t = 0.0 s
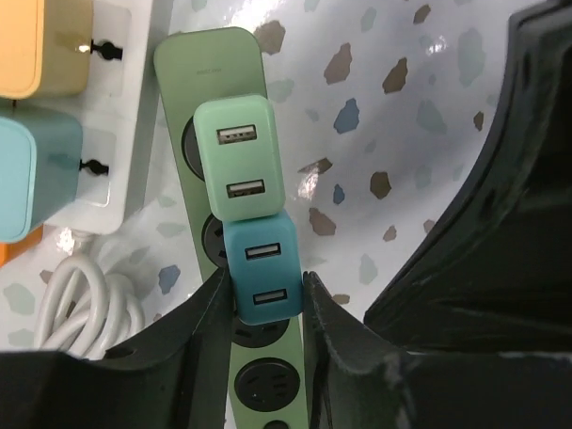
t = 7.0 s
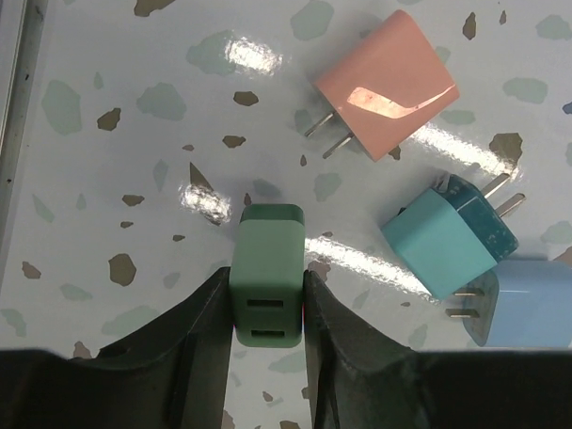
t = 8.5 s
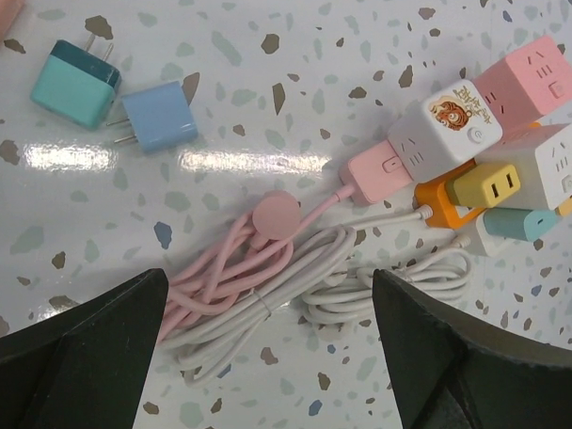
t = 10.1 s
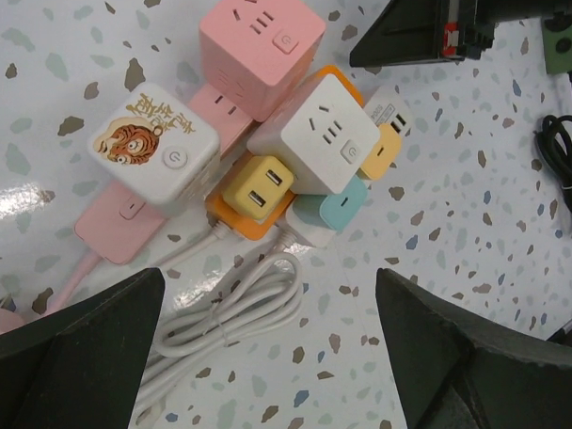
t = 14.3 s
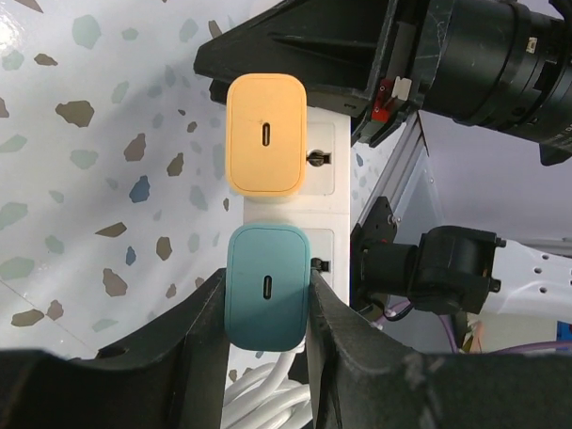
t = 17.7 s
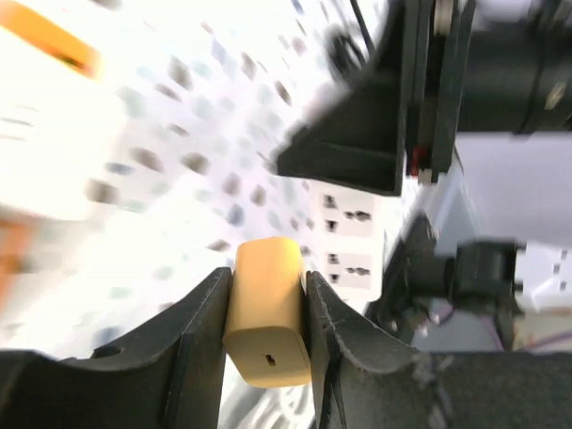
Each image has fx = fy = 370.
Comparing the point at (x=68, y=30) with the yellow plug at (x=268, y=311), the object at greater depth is the point at (x=68, y=30).
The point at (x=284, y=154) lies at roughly 0.222 metres from the camera.
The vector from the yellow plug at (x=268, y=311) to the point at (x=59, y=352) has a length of 0.172 metres.
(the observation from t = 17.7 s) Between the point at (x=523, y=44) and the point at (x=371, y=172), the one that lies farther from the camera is the point at (x=371, y=172).
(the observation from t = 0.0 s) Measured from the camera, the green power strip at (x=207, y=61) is 0.149 metres away.
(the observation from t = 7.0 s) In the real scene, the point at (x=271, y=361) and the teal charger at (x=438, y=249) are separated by 0.114 metres, point to point.
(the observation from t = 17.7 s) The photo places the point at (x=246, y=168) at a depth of 0.325 metres.
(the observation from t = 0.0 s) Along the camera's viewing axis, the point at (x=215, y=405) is 0.093 metres out.
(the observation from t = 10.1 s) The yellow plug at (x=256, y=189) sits 0.236 metres from the camera.
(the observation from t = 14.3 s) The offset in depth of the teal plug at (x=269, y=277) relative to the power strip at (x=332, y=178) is -0.035 metres.
